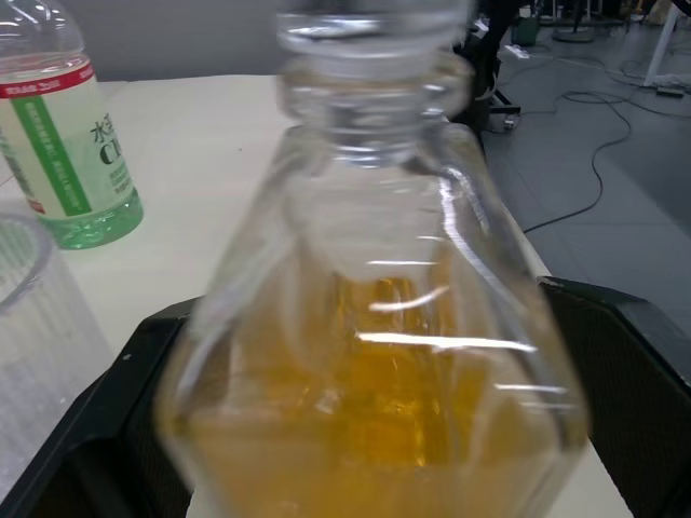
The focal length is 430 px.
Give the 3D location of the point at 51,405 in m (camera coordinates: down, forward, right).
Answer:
(0.038, 0.108, -0.076)

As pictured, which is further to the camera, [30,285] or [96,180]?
[96,180]

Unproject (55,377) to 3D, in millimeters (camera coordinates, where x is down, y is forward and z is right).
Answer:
(30, 107, -74)

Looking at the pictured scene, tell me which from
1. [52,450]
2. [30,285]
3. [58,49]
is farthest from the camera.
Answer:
[58,49]

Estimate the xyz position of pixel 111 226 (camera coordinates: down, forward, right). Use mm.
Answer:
(-21, 268, -149)

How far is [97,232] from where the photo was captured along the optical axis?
0.264 m

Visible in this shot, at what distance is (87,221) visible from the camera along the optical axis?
258 millimetres

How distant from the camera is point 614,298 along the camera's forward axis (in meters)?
0.073

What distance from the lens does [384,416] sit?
80 mm

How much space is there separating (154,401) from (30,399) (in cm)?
6.3

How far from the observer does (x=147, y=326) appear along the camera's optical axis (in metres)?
0.072

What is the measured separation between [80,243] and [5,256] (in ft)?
0.508

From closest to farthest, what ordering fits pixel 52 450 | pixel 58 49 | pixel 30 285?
pixel 52 450 → pixel 30 285 → pixel 58 49

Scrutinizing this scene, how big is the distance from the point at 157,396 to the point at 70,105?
23.1 cm

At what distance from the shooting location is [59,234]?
0.259m

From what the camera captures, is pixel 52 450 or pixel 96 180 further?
pixel 96 180

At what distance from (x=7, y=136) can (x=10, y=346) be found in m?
0.189

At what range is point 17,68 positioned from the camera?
209 mm

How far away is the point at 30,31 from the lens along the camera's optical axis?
0.210 m

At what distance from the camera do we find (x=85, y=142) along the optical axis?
240 millimetres

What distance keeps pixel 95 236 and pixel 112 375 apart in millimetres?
238

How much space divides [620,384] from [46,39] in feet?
0.920
